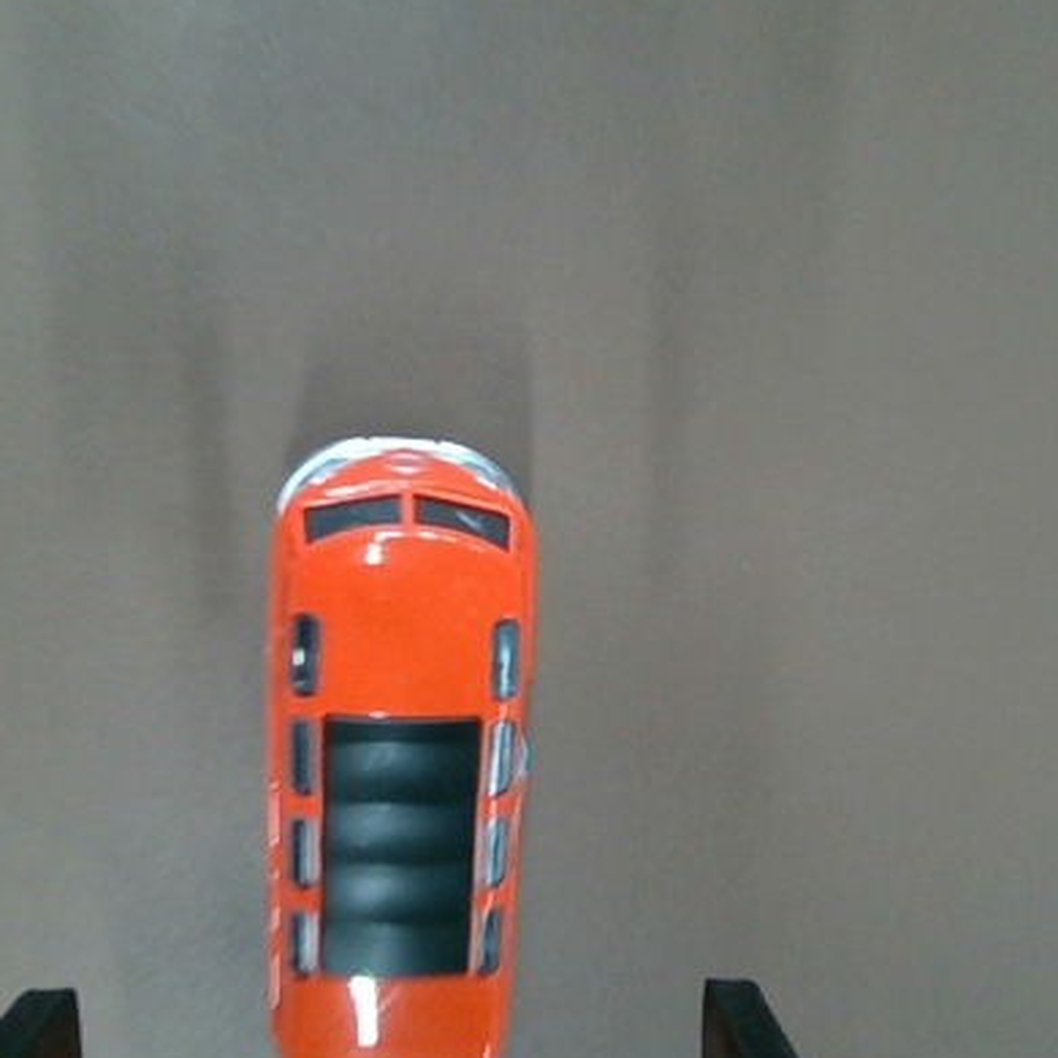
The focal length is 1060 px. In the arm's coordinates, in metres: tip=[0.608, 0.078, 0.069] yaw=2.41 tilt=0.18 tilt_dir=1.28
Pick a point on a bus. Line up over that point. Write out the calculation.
Bus: pixel (397, 817)
Going straight down, the gripper lands at: (395, 921)
Gap right in the picture ≈ 0.001 m
Gap up in the picture ≈ 0.020 m
Picture right, in the arm's axes = (cos(yaw), sin(yaw)) = (cos(2.41), sin(2.41)) = (-0.744, 0.668)
Picture up, in the arm's axes = (-sin(yaw), cos(yaw)) = (-0.668, -0.744)
Move = gap right · picture right + gap up · picture up = 0.001 · (-0.744, 0.668) + 0.020 · (-0.668, -0.744) = (-0.014, -0.014) m
New position = tip + move = (0.608, 0.078) + (-0.014, -0.014) = (0.594, 0.064) m
Length of the move = √((-0.014)² + (-0.014)²) = 0.01980 m
Lined up already (within 0.02 m)? 0.01980 < 0.02, so yes
